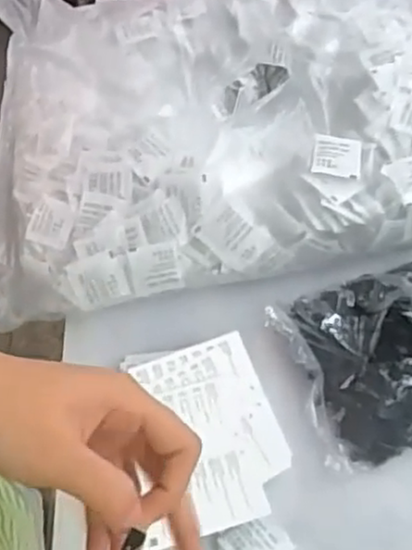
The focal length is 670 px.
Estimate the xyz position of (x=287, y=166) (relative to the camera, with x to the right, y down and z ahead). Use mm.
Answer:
(68, -93, 560)

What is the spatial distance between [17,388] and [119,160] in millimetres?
295

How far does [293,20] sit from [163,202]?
0.816 feet

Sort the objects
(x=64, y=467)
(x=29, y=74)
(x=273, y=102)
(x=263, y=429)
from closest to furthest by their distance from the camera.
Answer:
1. (x=64, y=467)
2. (x=263, y=429)
3. (x=273, y=102)
4. (x=29, y=74)

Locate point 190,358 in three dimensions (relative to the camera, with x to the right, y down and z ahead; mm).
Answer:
(-13, 62, 524)

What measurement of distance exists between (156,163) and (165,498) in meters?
0.302

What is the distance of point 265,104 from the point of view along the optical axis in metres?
0.560

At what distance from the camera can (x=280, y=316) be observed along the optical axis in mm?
540

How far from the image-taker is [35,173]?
57.9 cm

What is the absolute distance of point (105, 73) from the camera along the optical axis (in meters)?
0.594

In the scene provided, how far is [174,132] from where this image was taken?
1.835 ft

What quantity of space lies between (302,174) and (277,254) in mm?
69

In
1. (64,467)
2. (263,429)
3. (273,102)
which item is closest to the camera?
(64,467)

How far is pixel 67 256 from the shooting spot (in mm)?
545

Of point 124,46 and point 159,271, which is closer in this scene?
point 159,271

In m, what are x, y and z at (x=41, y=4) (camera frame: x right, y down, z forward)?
(-0.169, -0.276, 0.650)

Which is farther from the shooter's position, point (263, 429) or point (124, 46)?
point (124, 46)

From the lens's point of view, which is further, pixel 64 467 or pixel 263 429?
pixel 263 429

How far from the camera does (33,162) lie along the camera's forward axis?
585 millimetres

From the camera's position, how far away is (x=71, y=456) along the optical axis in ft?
0.947

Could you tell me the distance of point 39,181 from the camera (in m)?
0.572

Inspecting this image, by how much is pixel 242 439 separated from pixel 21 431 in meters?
0.240

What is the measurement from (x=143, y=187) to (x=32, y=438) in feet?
0.951
